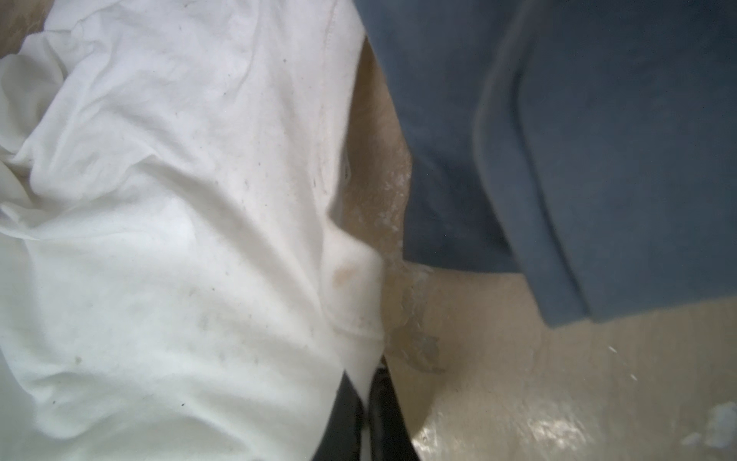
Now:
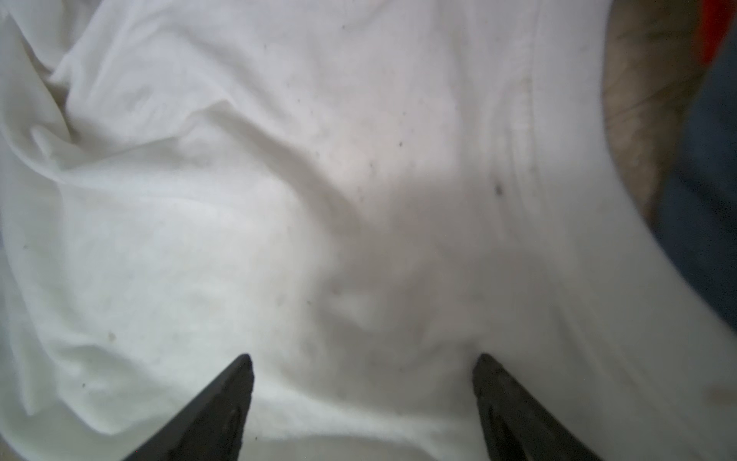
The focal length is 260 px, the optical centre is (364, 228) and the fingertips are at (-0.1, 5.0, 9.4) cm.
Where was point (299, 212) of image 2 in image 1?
[204, 224]
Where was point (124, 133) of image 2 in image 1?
[79, 191]
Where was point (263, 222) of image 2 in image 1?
[182, 236]
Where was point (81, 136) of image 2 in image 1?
[43, 200]
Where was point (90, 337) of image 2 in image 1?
[60, 366]
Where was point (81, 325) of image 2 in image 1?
[51, 357]
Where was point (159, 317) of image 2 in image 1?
[115, 332]
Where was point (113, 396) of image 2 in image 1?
[77, 404]
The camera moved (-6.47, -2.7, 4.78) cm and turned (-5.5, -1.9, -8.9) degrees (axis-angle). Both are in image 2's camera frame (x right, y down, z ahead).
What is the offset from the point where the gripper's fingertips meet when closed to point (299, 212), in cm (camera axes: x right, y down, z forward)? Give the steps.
Match in image 1: (204, 224)
Lens distortion: small
Without the rotation = (204, 224) rotated by (5.5, 1.9, 8.9) degrees = (218, 175)
Shift in x = 218 - 299 = -81 px
Pixels from centre = 218 - 364 = -146 px
Depth = (focal length * move right - pixels from centre * move ahead) / shift = (260 * (-6.47) - (-146) * 4.78) / (-81) = (-1682.2 - (-697.88)) / (-81) = -984.32 / (-81) = 12.2 cm
Right of the camera = (x - centre x) * depth / focal length = (299 - 364) * 12.2 / 260 = -3.0 cm
Down from the camera = (y - centre y) * depth / focal length = (212 - 228) * 12.2 / 260 = -0.8 cm
Offset = (right, down, depth) - fingertips = (-3.0, -0.8, 12.2) - (-0.1, 5.0, 9.4) = (-2.9, -5.8, 2.8) cm
Is that point where the fingertips would close? no
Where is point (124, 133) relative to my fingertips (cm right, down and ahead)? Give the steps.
Match in image 1: (79, 191)
Lens distortion: small
Without the rotation = (79, 191) rotated by (5.5, 1.9, 8.9) degrees = (101, 124)
Shift in x = 101 - 124 = -23 px
Pixels from centre = 101 - 364 = -263 px
Depth = (focal length * move right - pixels from centre * move ahead) / shift = (260 * (-6.47) - (-263) * 4.78) / (-23) = (-1682.2 - (-1257.14)) / (-23) = -425.06 / (-23) = 18.5 cm
Right of the camera ~ -17.2 cm
Down from the camera ~ -6.4 cm
Offset = (right, down, depth) - fingertips = (-17.2, -6.4, 18.5) - (-0.1, 5.0, 9.4) = (-17.1, -11.4, 9.1) cm
Is that point where the fingertips would close? no
